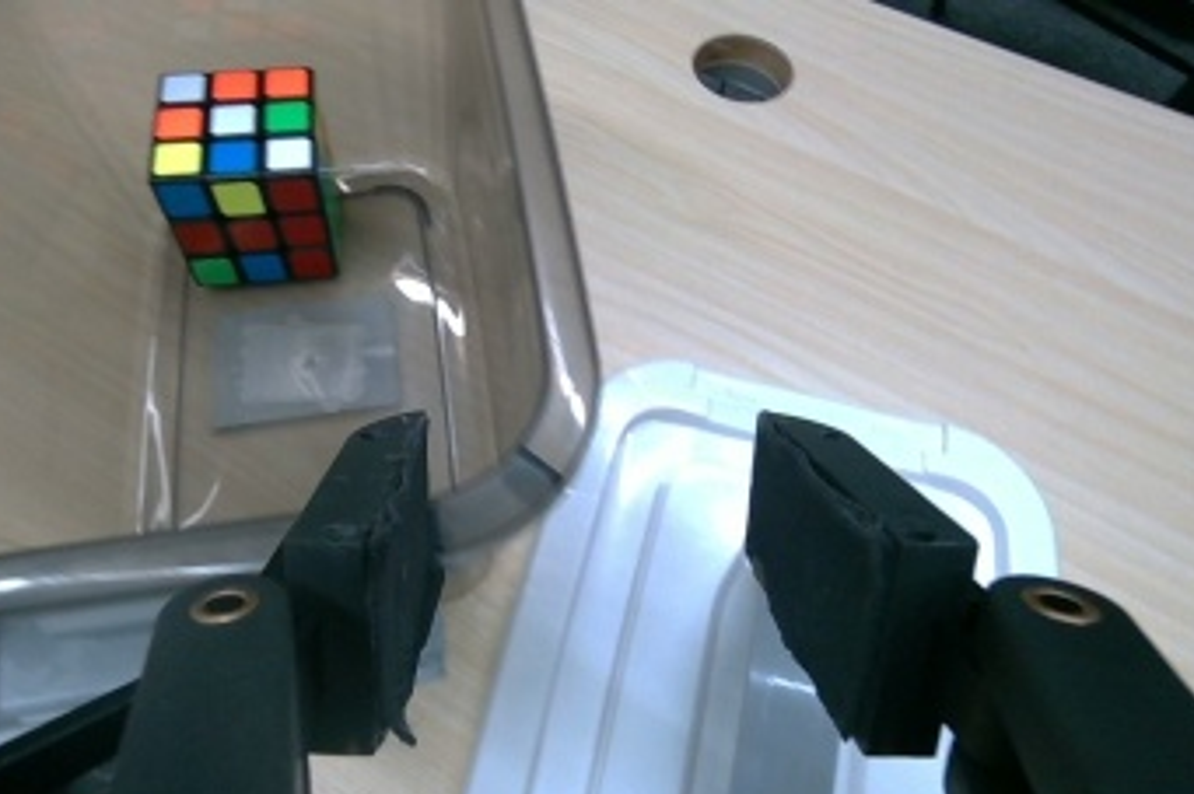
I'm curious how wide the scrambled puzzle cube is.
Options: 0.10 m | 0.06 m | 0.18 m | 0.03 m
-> 0.06 m
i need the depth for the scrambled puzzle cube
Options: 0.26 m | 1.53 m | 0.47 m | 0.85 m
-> 0.26 m
